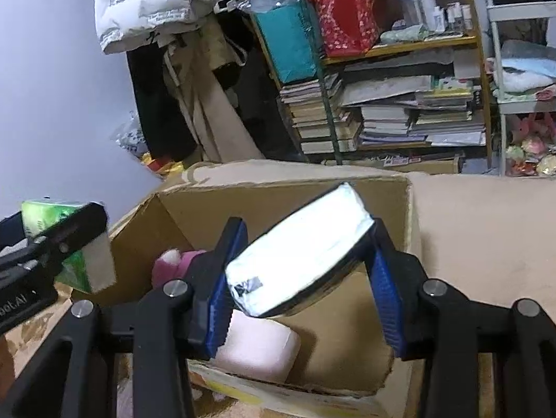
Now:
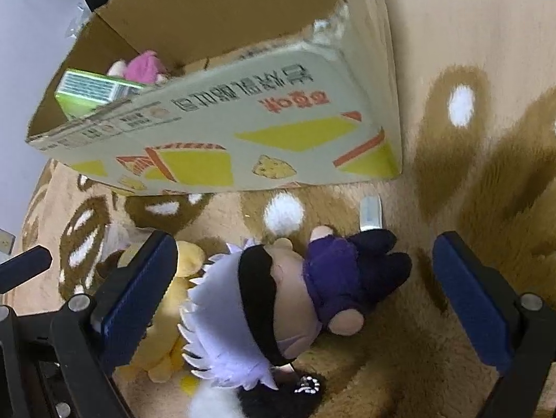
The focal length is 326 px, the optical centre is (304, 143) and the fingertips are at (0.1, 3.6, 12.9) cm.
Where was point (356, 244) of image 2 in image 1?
out of view
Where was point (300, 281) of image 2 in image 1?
out of view
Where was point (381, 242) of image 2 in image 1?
out of view
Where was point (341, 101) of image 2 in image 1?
[367, 411]
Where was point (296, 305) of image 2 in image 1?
out of view
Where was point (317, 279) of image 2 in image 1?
out of view
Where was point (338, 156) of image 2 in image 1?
out of view
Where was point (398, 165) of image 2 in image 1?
out of view
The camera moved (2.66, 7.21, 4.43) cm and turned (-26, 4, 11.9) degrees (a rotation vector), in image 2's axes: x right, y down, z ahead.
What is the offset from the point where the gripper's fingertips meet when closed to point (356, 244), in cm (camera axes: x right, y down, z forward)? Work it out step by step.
Same point in image 1: out of view, so can't triangulate
Depth: about 14.6 cm
Right of the camera: about 2.4 cm
Down from the camera: about 4.7 cm
Offset = (right, down, depth) - fingertips = (2.4, 4.7, 14.6) - (0.1, 3.6, 12.9) = (2.3, 1.1, 1.7) cm
Between the fingers? maybe
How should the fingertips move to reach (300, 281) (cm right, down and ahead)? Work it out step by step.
Same point in image 1: out of view, so can't triangulate
Depth: about 13.5 cm
Right of the camera: about -0.2 cm
Down from the camera: about 6.1 cm
Offset = (right, down, depth) - fingertips = (-0.2, 6.1, 13.5) - (0.1, 3.6, 12.9) = (-0.3, 2.5, 0.6) cm
Between the fingers? no
